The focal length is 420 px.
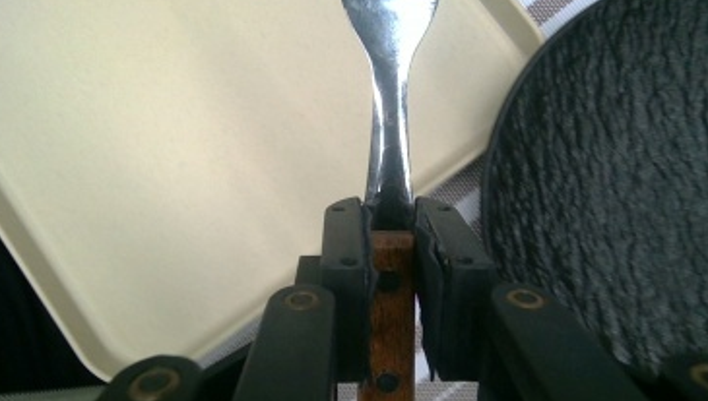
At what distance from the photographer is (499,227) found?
187mm

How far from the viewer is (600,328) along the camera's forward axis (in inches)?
7.40

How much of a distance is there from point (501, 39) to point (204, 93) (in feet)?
0.50

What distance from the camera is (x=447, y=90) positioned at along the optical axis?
0.21m

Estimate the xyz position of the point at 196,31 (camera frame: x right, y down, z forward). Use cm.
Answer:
(-8.2, -8.8, 22.0)

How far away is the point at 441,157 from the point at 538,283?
7.4cm

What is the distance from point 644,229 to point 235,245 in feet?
0.64

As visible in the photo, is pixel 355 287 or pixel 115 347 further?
pixel 115 347

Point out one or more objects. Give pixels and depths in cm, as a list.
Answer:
- fork [390,92]: 9.3 cm
- dark plate [639,169]: 19.6 cm

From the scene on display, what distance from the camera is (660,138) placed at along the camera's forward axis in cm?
19.6

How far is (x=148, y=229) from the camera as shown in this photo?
215mm

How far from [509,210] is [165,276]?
0.558 ft

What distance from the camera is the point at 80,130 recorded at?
0.22 m

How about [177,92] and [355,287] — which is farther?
[177,92]

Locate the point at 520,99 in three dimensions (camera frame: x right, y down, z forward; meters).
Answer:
(0.074, -0.045, 0.189)

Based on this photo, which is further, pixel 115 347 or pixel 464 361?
pixel 115 347

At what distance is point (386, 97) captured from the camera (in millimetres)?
93

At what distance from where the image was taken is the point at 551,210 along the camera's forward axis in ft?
0.63
